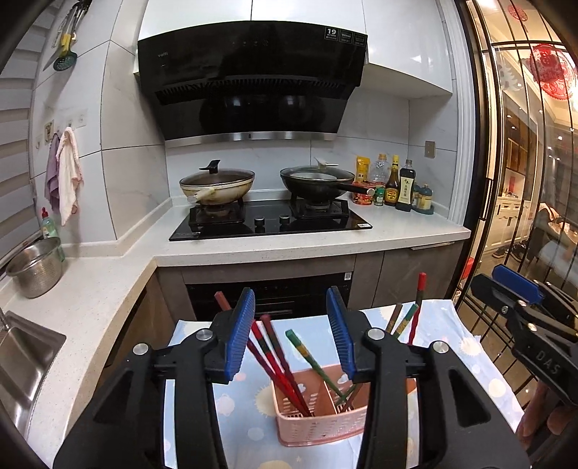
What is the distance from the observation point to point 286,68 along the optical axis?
66.1 cm

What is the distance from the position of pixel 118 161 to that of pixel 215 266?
1.669 feet

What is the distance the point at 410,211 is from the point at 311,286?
2.246 feet

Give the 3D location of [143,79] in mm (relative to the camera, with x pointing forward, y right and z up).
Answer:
(563, -567, 600)

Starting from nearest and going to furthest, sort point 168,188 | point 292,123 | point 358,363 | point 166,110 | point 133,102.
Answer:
point 358,363 < point 133,102 < point 166,110 < point 292,123 < point 168,188

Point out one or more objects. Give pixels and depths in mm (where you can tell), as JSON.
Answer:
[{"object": "pink perforated utensil basket", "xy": [318, 418], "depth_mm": 159}, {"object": "glass partition", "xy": [523, 180]}, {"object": "steel pot", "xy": [36, 267]}, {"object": "sink", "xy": [21, 356]}, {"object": "black hob", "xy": [271, 220], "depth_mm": 877}, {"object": "light blue patterned cloth", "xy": [238, 400], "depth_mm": 282}]

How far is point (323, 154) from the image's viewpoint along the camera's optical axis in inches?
45.31

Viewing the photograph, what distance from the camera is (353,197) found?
1145mm

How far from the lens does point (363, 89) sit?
103.1 cm

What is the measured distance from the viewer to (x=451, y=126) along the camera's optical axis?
2.646 ft

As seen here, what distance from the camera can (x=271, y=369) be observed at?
0.20 m

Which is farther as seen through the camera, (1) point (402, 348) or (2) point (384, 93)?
(2) point (384, 93)

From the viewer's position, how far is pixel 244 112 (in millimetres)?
898

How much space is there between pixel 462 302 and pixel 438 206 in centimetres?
54.7

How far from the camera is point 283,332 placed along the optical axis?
426 millimetres

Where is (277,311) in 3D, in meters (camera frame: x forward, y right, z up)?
(0.782, -0.043, -0.284)

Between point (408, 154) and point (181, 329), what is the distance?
1.47 metres

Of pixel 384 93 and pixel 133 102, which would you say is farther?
pixel 384 93
